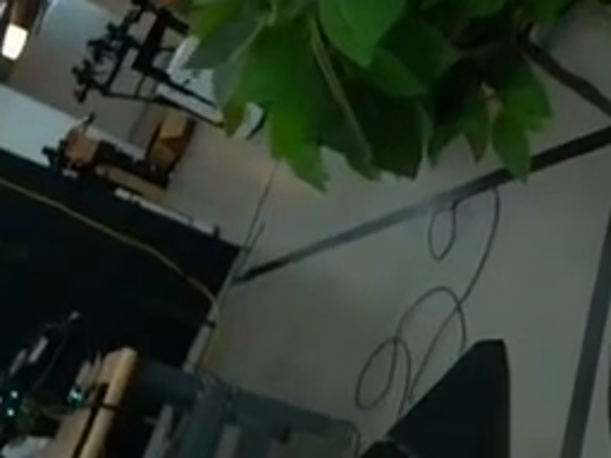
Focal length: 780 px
the spot at (208, 258) behind the spot at (321, 387) (depth) ... 6.5 ft.
the spot at (29, 63) z-depth ... 19.2 ft.
distance from camera to the spot at (349, 387) ... 11.0 ft.
extra camera distance the spot at (63, 263) compared to the spot at (280, 103) ... 16.4 ft.
direct distance the spot at (208, 258)–the spot at (321, 387) ... 7.1 ft.
the spot at (251, 67) distance from viewpoint ... 1.0 ft.
